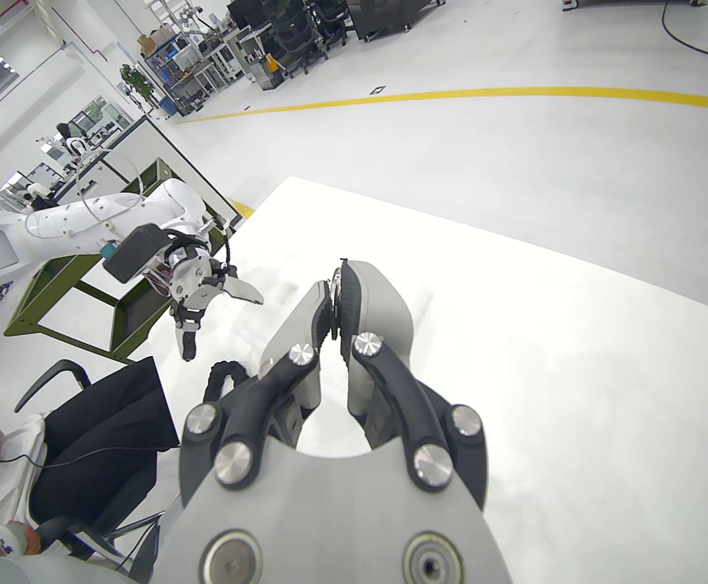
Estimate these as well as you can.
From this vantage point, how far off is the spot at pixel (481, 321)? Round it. About 33 centimetres.
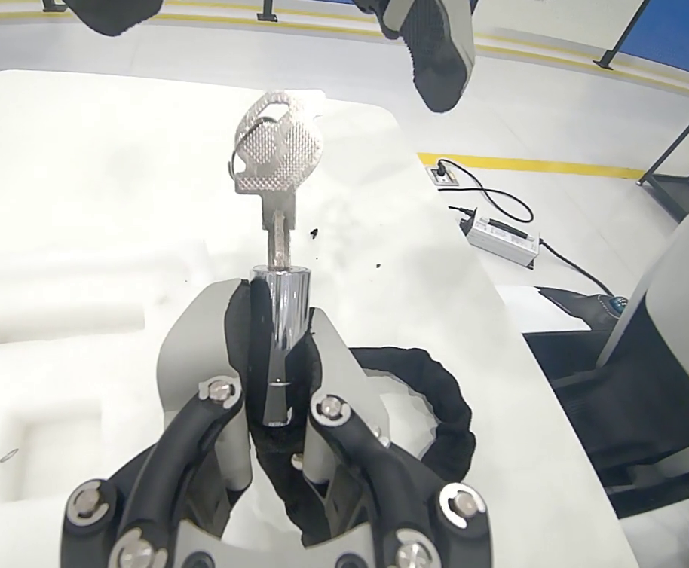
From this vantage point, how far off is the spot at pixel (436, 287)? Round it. About 38 centimetres.
